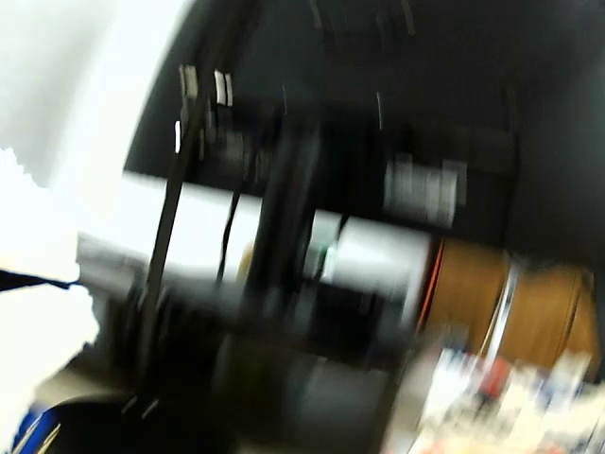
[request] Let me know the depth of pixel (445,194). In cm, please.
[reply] 53.0
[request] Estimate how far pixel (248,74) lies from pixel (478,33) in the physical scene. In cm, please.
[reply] 24.6
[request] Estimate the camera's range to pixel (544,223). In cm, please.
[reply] 50.7
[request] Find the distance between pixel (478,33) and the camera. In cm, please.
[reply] 51.1
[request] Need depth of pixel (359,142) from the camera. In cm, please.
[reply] 54.6
